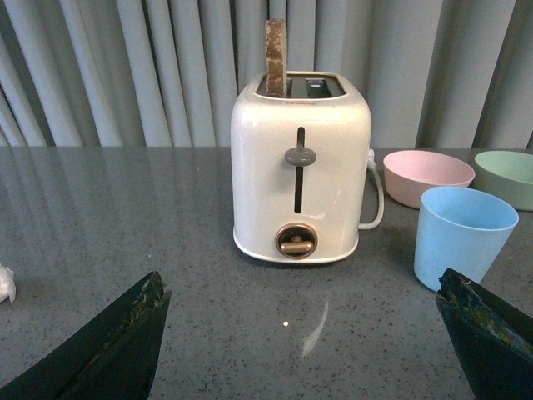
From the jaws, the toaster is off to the right as seen in the photo.
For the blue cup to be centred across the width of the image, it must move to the left.
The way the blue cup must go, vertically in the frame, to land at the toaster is up.
